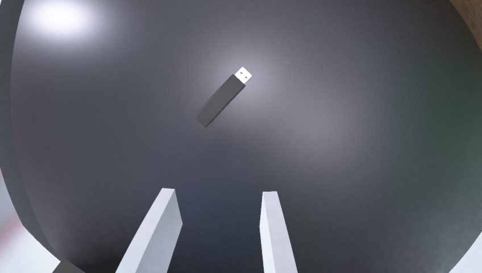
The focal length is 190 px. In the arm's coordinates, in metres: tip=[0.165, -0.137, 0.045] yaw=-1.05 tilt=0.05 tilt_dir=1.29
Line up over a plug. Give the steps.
Plug: pixel (223, 96)
Going straight down, the gripper lands at: (227, 168)
Error right in the picture ≈ -0.001 m
Error up in the picture ≈ 0.049 m
Picture right, in the arm's axes = (cos(yaw), sin(yaw)) = (cos(-1.05), sin(-1.05)) = (0.498, -0.867)
Picture up, in the arm's axes = (-sin(yaw), cos(yaw)) = (0.867, 0.498)
Move = error right · picture right + error up · picture up = -0.001 · (0.498, -0.867) + 0.049 · (0.867, 0.498) = (0.042, 0.025) m
New position = tip + move = (0.165, -0.137) + (0.042, 0.025) = (0.207, -0.112) m
Length of the move = √(0.042² + 0.025²) = 0.049 m
Already lined up (within 0.02 m)? 0.049 ≥ 0.02, so no
